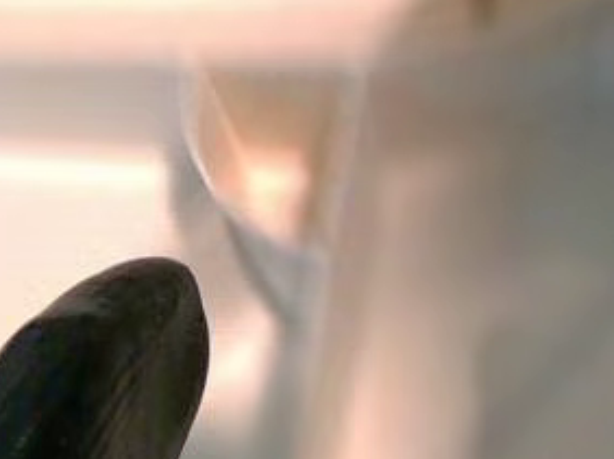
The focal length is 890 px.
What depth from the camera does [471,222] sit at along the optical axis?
174mm

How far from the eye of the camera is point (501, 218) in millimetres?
173

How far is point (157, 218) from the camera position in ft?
0.616

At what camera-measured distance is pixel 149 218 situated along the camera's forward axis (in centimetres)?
18.9

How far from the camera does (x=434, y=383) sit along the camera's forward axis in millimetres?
157

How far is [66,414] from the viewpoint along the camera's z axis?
7.1cm

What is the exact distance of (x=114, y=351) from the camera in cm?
8.0

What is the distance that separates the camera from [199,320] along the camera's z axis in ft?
0.329

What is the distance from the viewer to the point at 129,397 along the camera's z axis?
80 millimetres
